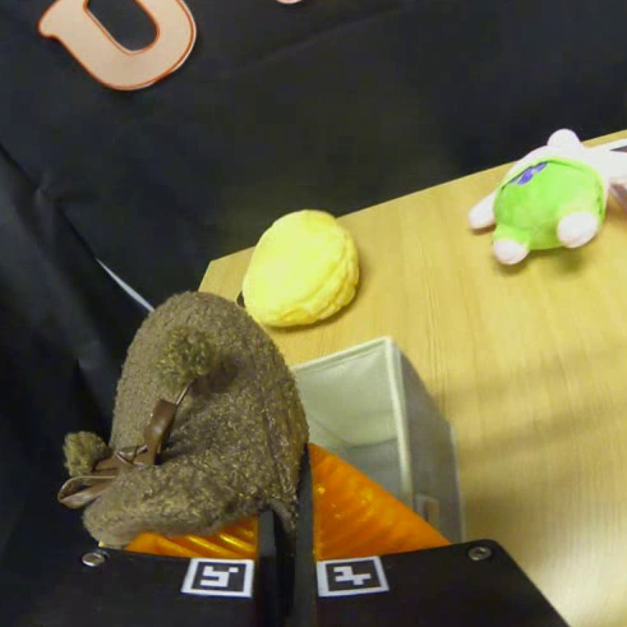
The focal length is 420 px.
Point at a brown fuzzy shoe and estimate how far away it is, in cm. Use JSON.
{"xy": [206, 423], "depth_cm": 12.2}
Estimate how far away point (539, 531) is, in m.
0.22
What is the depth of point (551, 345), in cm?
34.7
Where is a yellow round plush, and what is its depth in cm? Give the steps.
Location: (302, 270)
Opposite edges: (242, 284), (358, 254)
Apparent size = √((358 - 242)² + (284 - 254)²) = 120 px
Actual size ≈ 14.9 cm
Depth = focal length × actual size / apparent size = 420 × 14.9 / 120 = 52.1 cm
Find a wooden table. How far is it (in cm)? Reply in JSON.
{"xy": [570, 372], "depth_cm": 31.5}
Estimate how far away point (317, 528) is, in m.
0.09
